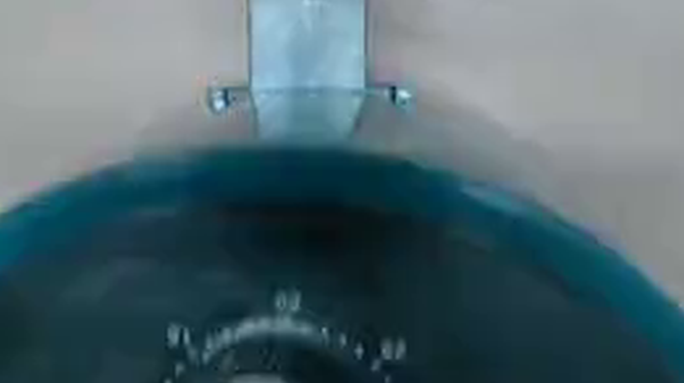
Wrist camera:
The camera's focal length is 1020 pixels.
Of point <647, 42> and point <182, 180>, point <647, 42> is lower.
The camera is 0.44 m above the table.
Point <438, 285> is 0.26 m above the table.
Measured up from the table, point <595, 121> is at 0.00 m.
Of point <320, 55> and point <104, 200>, point <104, 200> is higher.
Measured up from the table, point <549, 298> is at 0.26 m.
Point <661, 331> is 0.26 m above the table.
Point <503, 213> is 0.26 m above the table.
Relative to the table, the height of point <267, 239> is 0.26 m.
